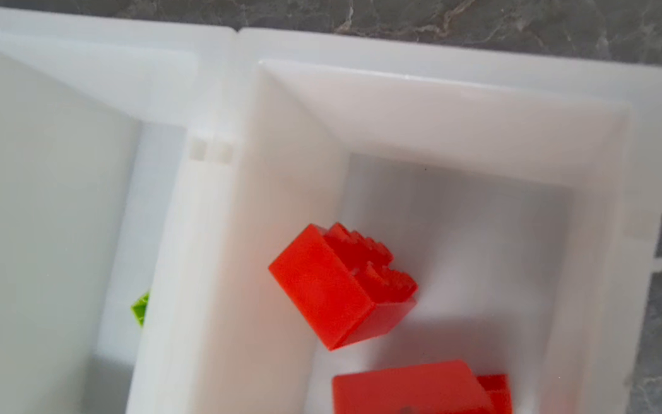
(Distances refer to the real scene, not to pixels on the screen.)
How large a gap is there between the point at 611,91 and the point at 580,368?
0.063m

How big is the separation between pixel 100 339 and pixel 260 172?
157mm

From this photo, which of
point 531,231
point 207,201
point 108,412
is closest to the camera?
point 207,201

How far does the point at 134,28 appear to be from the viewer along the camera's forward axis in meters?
0.154

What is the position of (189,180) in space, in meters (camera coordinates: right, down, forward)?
(-0.039, -0.006, 0.136)

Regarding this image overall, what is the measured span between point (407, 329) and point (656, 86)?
0.405 feet

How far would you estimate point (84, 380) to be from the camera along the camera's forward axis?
238 millimetres

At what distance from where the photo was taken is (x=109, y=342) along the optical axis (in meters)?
0.236

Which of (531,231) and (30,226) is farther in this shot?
(30,226)

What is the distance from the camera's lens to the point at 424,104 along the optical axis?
0.124m

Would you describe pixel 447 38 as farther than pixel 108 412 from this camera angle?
No

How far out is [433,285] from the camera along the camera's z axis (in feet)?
0.575

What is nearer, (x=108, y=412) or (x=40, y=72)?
(x=40, y=72)

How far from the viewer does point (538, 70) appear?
0.100m

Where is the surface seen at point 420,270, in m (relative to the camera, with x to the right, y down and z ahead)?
(0.039, 0.026, 0.179)

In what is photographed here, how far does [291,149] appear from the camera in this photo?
0.489 feet

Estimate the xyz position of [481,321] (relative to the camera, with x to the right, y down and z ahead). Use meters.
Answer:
(0.063, 0.045, 0.165)

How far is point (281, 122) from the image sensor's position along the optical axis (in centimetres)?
14.2

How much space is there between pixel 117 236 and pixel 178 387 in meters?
0.139

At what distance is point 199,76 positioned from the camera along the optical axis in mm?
140

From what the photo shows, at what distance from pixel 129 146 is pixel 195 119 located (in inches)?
4.80

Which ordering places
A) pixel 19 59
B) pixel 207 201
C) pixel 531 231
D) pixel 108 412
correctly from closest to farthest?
pixel 207 201
pixel 531 231
pixel 19 59
pixel 108 412
